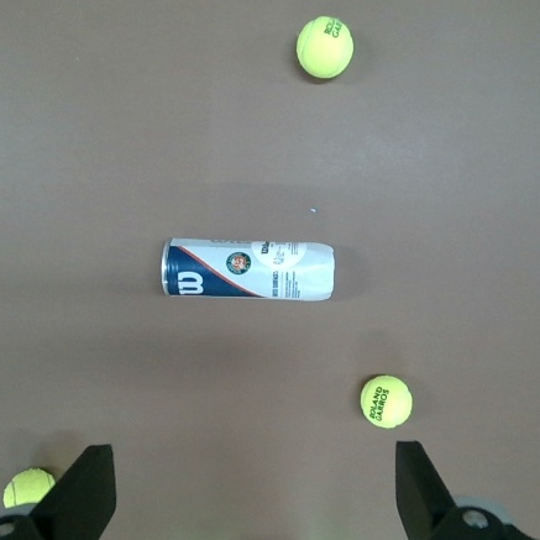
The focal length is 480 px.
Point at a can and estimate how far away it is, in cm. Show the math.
Position in the image: (274, 270)
Edges: (162, 267), (332, 272)
Span in pixels = √((332 − 162)² + (272 − 267)²) = 170 px
Physical span ≈ 20.8 cm
Distance = focal length × physical span / span in pixels = 480 × 20.8 / 170 = 58.7 cm
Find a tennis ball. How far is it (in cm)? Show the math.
Position in the image: (324, 47)
Edges: (297, 47), (352, 47)
Span in pixels = 352 − 297 = 55 px
Physical span ≈ 6.6 cm
Distance = focal length × physical span / span in pixels = 480 × 6.6 / 55 = 57.6 cm
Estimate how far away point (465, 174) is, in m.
0.632
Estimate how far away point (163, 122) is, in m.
0.629
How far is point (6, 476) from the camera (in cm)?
70.8
